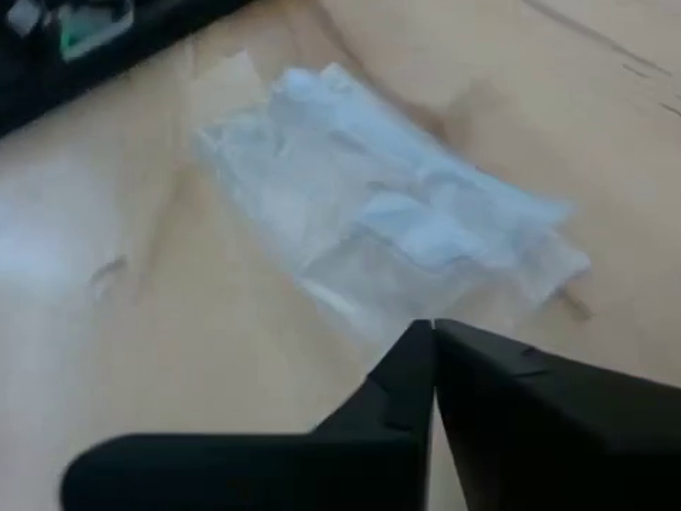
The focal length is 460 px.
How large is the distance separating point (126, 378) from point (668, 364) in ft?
0.56

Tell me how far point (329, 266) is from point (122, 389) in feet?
0.28

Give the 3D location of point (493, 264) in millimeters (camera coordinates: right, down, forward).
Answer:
(47, 3, 137)

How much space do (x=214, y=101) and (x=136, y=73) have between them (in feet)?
0.31

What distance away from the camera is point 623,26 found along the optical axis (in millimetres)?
177

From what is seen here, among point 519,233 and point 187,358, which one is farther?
point 187,358

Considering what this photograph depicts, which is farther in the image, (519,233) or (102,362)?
(102,362)

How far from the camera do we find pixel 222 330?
16.5cm

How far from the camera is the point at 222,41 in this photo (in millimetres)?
297

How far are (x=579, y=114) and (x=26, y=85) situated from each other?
322 millimetres

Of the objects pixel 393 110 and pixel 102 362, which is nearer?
pixel 102 362

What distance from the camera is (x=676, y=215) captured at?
0.12 meters

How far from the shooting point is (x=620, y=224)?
0.13 metres

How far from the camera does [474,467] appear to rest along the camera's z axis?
76 mm

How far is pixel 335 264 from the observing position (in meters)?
0.16

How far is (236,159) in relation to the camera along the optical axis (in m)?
0.22

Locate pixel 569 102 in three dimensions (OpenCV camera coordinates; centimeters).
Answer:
(8.6, -5.7, 16.5)
